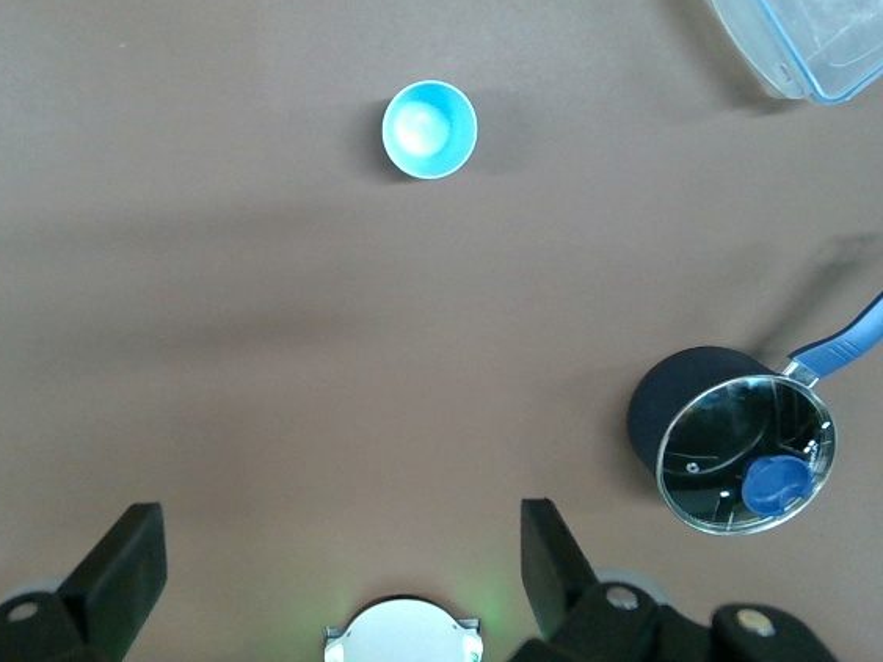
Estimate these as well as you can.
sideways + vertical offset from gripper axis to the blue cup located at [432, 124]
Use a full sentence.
The in-plane displacement from the gripper axis to the blue cup located at [432, 124] amounts to 2.3 inches to the right and 6.4 inches up.
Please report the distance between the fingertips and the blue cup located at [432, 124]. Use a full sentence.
Distance from the claw tips to the blue cup located at [432, 124] is estimated at 17.5 inches.
